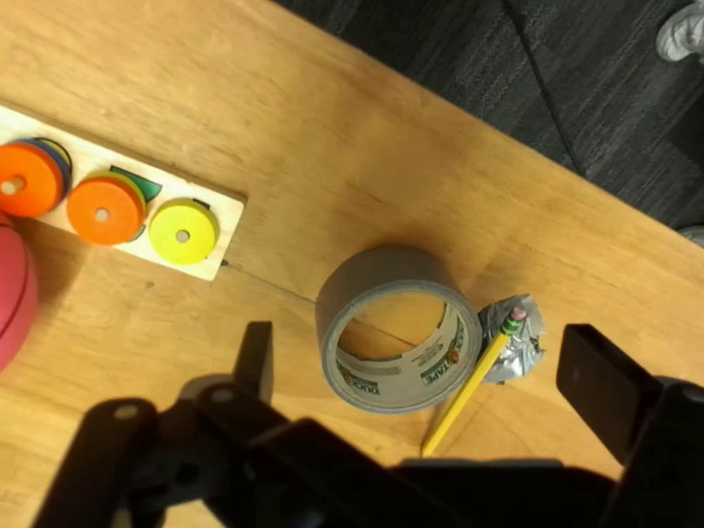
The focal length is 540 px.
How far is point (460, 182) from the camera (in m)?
0.318
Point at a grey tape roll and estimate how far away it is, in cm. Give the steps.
Pixel: (394, 386)
Edge pixels: (344, 262), (438, 401)
Size in the image = sqrt((438 - 344)**2 + (401 - 262)**2) = 168 px
Real size ~ 10.0 cm
Distance = focal length * real size / size in the image = 540 * 10.0 / 168 = 32.1 cm
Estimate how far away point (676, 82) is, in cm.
120.6
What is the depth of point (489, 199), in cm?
32.4
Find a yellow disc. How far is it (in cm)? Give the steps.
Pixel: (182, 228)
Edge pixels: (154, 215), (212, 250)
Size in the image = sqrt((212 - 154)**2 + (250 - 215)**2) = 68 px
Real size ~ 3.6 cm
Distance = focal length * real size / size in the image = 540 * 3.6 / 68 = 28.6 cm
